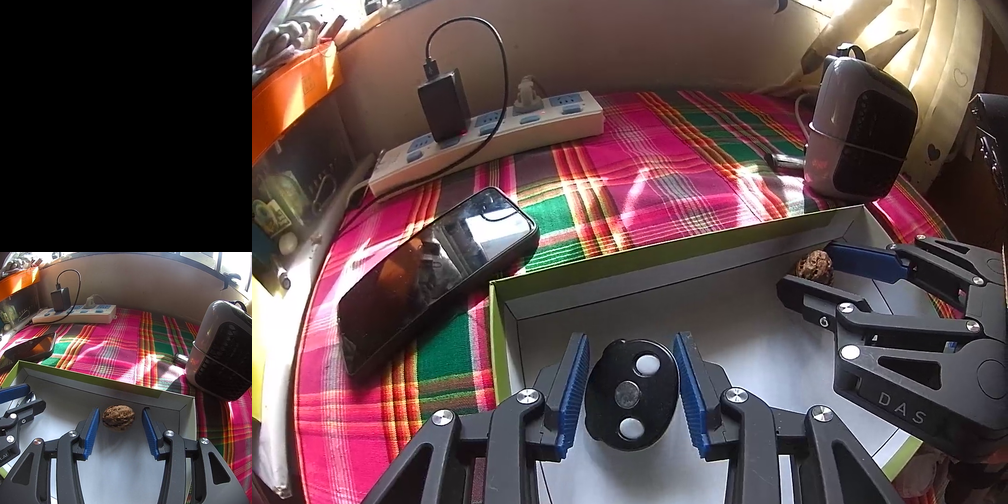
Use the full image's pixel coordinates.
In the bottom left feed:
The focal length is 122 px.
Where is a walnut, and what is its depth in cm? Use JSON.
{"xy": [118, 418], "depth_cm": 10.7}
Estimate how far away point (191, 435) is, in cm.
9.5
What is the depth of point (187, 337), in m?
0.26
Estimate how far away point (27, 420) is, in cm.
9.4
